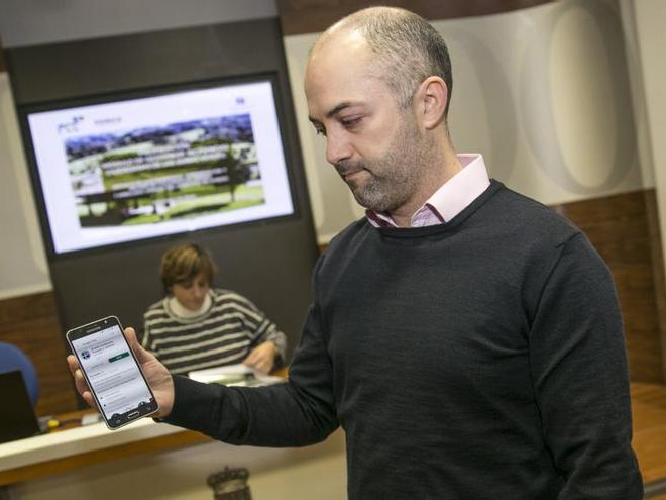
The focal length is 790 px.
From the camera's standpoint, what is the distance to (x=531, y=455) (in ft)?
3.75

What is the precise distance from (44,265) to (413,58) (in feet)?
12.7

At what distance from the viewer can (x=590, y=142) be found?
487 cm

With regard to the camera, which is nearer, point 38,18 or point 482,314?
point 482,314

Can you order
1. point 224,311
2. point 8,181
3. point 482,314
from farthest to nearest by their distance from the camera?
1. point 8,181
2. point 224,311
3. point 482,314

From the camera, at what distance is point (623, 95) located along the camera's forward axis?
476 cm

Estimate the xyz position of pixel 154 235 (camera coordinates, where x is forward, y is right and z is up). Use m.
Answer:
(4.85, -1.10, 0.09)

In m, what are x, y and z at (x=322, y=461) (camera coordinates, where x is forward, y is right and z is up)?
(2.71, -0.04, -0.72)

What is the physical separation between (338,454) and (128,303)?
249 centimetres

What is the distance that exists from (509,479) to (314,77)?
66cm

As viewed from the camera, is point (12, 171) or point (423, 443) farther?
point (12, 171)

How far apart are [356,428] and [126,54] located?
13.3 feet

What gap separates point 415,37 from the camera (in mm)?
1179

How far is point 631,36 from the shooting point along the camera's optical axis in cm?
462

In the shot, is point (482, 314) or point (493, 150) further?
point (493, 150)

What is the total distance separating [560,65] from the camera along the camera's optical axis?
4891mm

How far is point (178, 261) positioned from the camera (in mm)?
3396

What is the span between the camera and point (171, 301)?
354 centimetres

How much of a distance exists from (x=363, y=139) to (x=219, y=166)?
12.6 feet

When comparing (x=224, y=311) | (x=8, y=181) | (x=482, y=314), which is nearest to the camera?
(x=482, y=314)

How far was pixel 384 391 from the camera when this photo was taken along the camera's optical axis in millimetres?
1202

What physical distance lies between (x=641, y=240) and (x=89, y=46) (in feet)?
11.5

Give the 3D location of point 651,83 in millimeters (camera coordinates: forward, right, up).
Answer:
(4517, 1797, 941)
